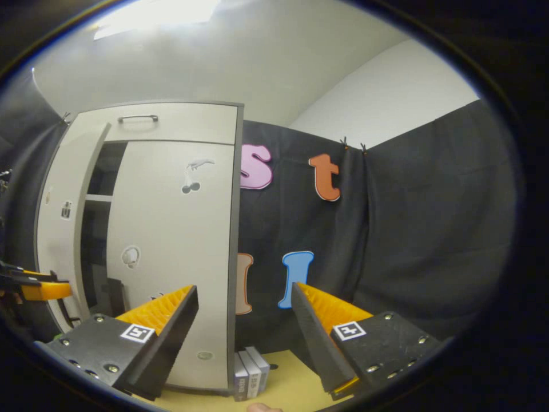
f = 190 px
Compute the depth of the spot at pixel (x=207, y=102) in camera coordinates. Give it in metres. No need to be exact. about 0.39 m
Which one is closer up, the spot at pixel (x=264, y=334) or the shoe cabinet near (x=174, y=122)? the shoe cabinet near (x=174, y=122)
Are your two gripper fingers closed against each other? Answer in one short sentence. No, there is a wide gap between them.
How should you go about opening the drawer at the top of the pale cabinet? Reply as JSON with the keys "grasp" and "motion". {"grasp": "close the jaws around the bar handle on the drawer front", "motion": "pull straight out, slowly and without twisting"}
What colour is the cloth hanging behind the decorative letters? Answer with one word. Black
Of the spot at pixel (x=391, y=217) and the spot at pixel (x=135, y=117), which lies nearer to the camera? the spot at pixel (x=135, y=117)
